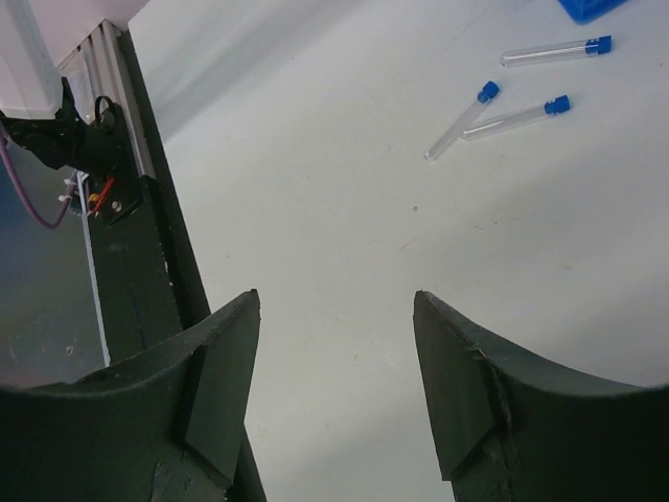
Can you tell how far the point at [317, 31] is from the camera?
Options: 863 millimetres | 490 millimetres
490 millimetres
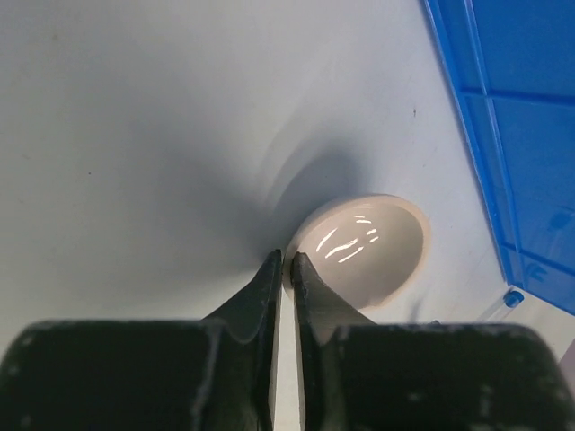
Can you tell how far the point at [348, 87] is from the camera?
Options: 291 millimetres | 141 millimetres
141 millimetres
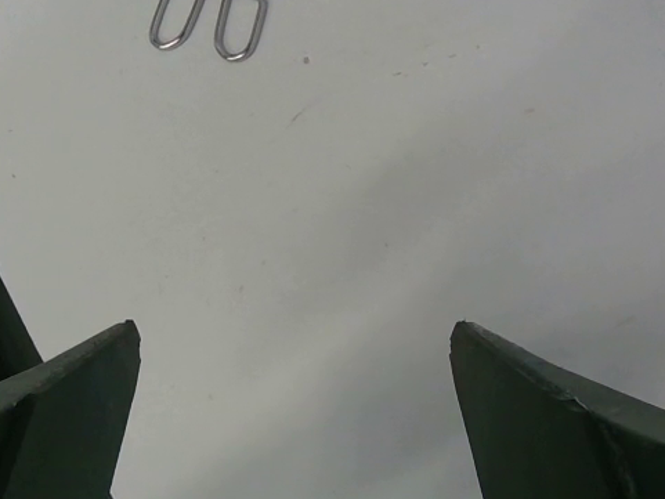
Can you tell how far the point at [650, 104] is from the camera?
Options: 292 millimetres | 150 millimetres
292 millimetres
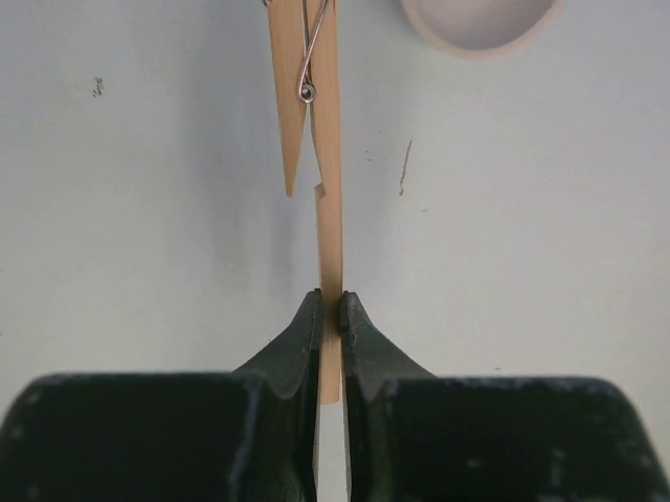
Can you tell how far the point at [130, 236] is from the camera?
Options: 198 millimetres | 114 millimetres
198 millimetres
